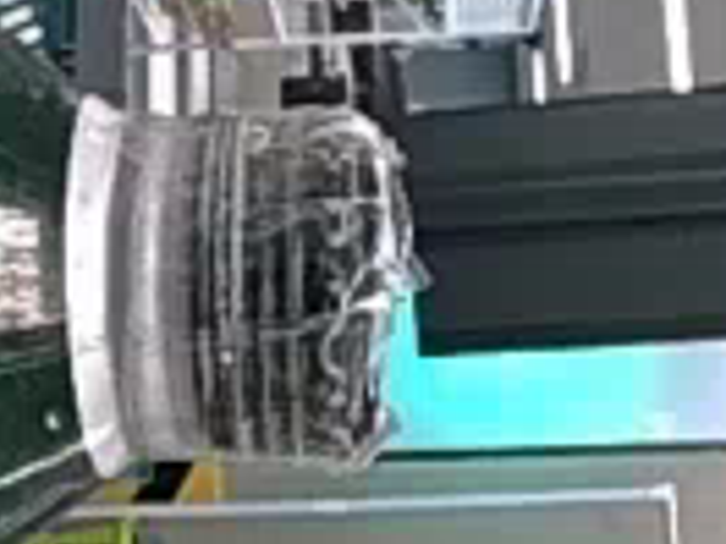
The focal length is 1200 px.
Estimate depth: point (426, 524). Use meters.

2.2 m

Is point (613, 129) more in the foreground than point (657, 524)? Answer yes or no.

Yes

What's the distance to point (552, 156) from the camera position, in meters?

1.6 m

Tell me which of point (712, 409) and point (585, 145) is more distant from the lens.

Point (712, 409)

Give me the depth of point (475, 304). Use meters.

1.6 m

